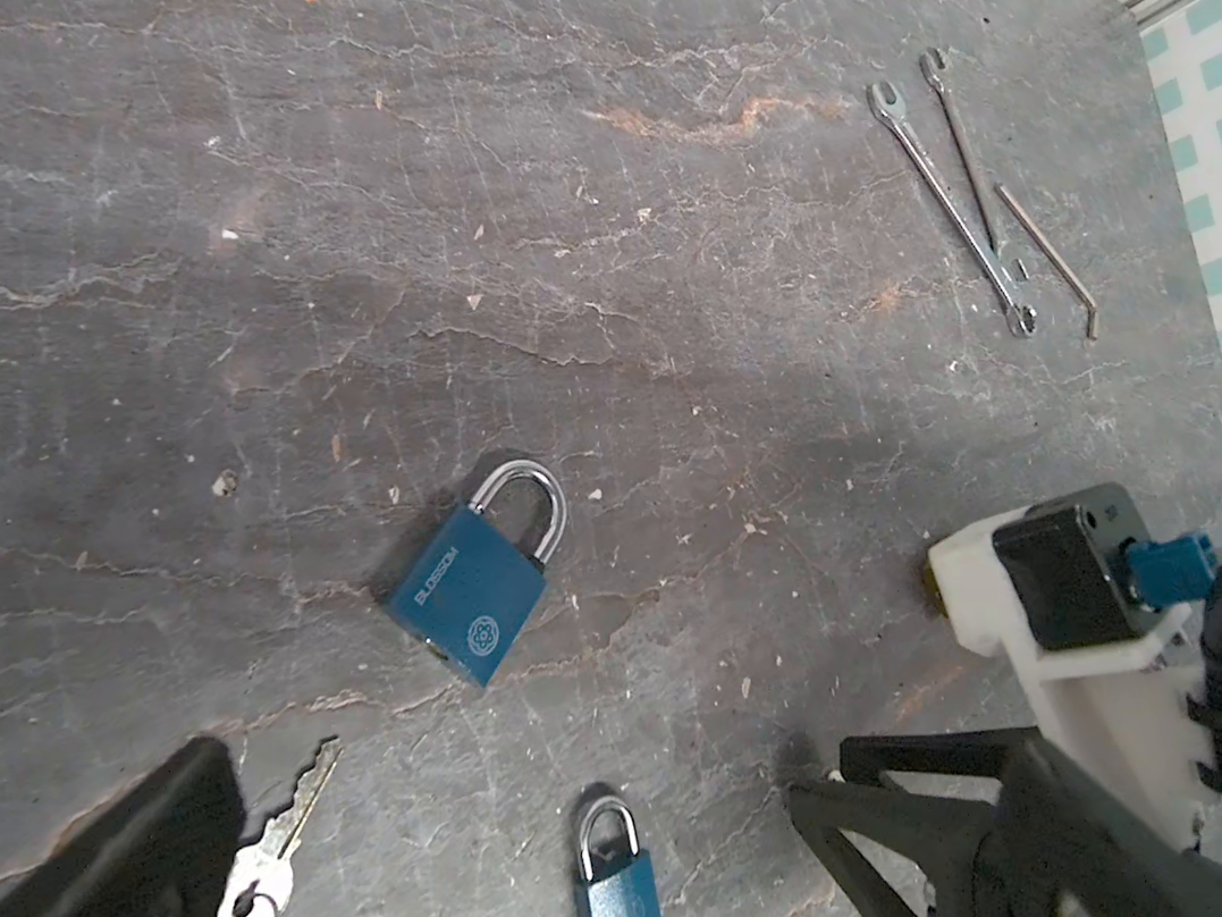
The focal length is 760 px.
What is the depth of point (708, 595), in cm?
28.3
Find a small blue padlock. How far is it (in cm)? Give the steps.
Pixel: (466, 599)
Opposite edges: (434, 647), (553, 476)
Apparent size = sqrt((553 - 434)^2 + (647 - 476)^2) = 208 px
True size: about 6.3 cm
Distance = focal length * true size / apparent size = 760 * 6.3 / 208 = 23.0 cm
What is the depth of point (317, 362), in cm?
22.8
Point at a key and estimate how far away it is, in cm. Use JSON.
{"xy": [262, 878], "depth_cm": 18.7}
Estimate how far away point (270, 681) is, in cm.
20.0
